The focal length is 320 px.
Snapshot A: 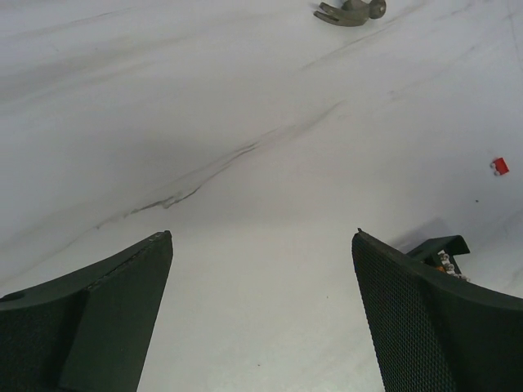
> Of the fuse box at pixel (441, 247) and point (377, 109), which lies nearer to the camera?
fuse box at pixel (441, 247)
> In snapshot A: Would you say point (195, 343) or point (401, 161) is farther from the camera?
point (401, 161)
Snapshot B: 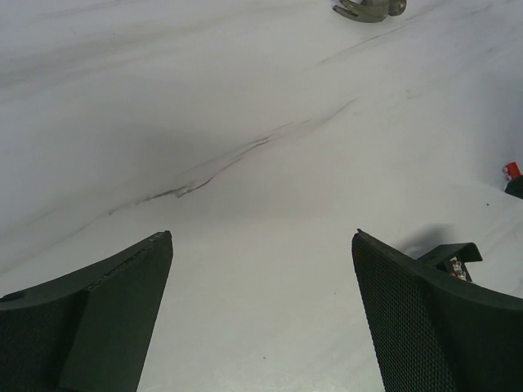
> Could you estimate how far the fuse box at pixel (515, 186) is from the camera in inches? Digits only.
13.3
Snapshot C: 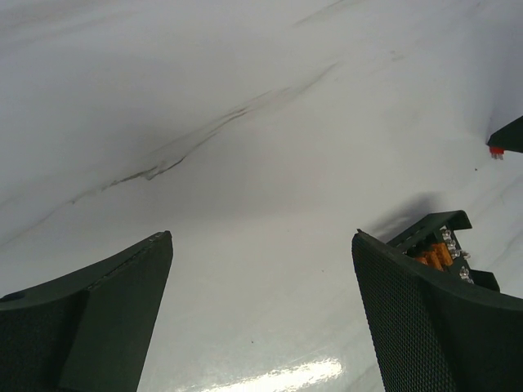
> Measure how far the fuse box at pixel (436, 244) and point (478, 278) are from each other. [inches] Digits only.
2.3
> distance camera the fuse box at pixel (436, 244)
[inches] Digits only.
10.4
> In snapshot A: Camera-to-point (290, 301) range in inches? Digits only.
10.1
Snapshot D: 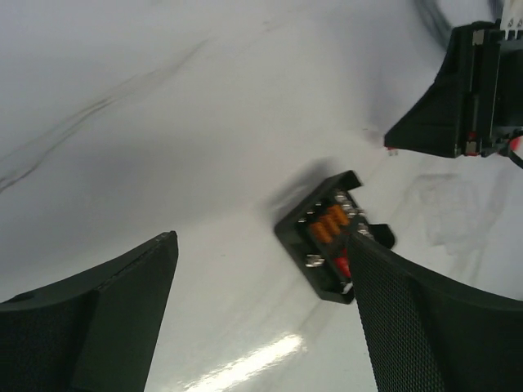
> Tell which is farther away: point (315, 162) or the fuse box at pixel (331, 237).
point (315, 162)
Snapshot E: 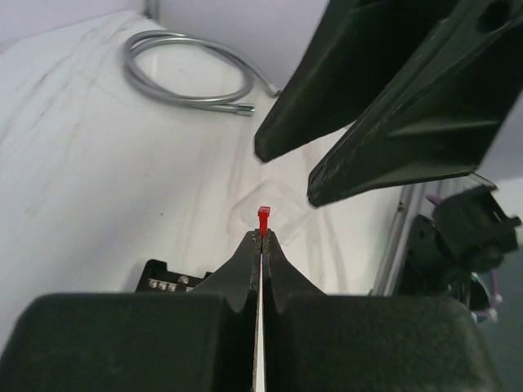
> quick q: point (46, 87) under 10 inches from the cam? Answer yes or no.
no
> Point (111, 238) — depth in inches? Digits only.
14.8
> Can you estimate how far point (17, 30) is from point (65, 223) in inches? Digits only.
16.3
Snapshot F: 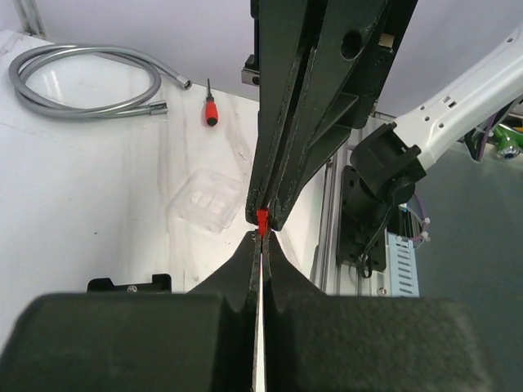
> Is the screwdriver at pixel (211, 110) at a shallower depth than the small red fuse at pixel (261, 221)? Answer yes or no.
no
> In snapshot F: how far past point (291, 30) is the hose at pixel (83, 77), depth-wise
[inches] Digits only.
19.0
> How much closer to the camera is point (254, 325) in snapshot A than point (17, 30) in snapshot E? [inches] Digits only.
12.0
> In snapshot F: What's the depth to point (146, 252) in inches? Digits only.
15.6
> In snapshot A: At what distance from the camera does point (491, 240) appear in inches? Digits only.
13.3
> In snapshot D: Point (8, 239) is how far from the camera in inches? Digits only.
7.5
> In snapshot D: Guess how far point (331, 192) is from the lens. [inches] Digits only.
10.9
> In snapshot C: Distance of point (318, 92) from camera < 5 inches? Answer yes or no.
no
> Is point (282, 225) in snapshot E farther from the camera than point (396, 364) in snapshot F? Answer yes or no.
yes
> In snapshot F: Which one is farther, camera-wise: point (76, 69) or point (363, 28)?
point (76, 69)
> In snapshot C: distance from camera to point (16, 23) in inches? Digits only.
8.2
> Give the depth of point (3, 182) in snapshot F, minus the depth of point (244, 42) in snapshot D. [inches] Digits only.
5.2
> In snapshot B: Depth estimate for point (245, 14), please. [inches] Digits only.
11.5
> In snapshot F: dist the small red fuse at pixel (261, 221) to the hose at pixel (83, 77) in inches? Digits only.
24.2
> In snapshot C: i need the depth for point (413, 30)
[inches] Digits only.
12.9
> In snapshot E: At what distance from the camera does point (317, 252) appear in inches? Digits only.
17.1
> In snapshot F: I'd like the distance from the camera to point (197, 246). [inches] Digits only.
16.3
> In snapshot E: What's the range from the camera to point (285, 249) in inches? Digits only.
16.7
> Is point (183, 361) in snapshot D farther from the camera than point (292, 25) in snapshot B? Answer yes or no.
no
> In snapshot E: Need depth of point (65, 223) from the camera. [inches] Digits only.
14.7
